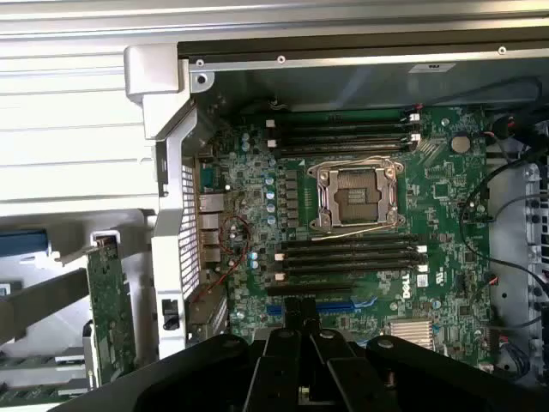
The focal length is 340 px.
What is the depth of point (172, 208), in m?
0.22
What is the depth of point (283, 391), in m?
0.07
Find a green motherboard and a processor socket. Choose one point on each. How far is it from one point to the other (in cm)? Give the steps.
Green motherboard: pixel (269, 189), depth ≈ 35.7 cm
Processor socket: pixel (357, 190), depth ≈ 35.6 cm
Gap across the image ≈ 9.2 cm
Depth gap = 35.7 - 35.6 = 0.1 cm
Total distance = sqrt(gap across the image^2 + depth gap^2) = sqrt(9.2^2 + 0.1^2) = 9.2 cm
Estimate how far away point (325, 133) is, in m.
0.35
